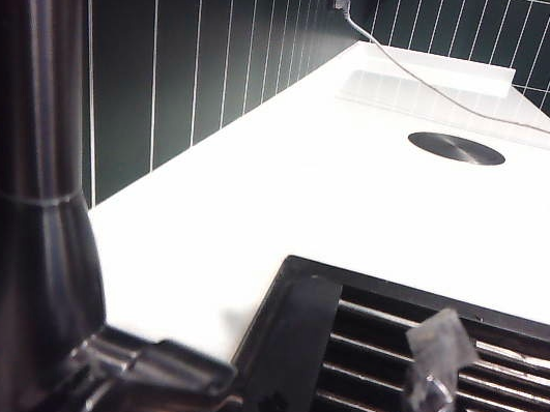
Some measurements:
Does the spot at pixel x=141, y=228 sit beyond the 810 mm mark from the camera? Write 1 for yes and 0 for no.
0
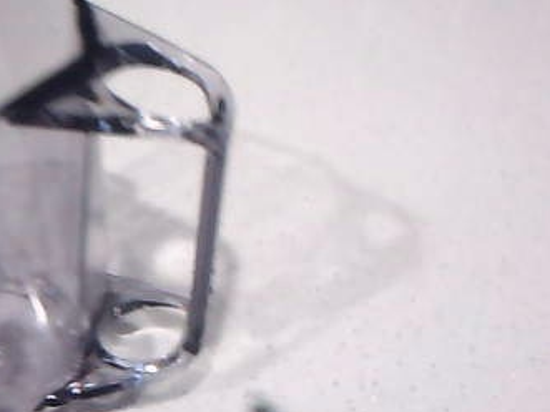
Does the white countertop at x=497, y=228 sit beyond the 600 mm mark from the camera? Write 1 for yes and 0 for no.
0
